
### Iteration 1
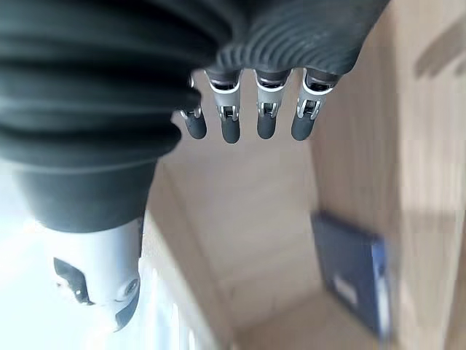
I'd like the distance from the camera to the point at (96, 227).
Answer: 7.7 cm.

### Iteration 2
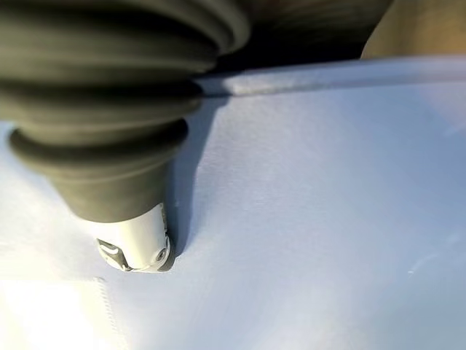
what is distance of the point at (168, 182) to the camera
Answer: 10.4 cm.
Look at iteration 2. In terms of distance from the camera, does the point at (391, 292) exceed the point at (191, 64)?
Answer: Yes.
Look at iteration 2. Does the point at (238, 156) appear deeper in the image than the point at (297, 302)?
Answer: No.
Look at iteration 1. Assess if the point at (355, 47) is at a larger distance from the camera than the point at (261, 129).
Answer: No.
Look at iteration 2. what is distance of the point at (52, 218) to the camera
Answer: 11.7 cm.
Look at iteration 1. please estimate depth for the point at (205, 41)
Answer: 6.3 cm.
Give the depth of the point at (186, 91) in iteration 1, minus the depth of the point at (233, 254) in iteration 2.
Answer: -4.9 cm.
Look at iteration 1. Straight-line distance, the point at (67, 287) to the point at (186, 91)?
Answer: 8.3 cm.
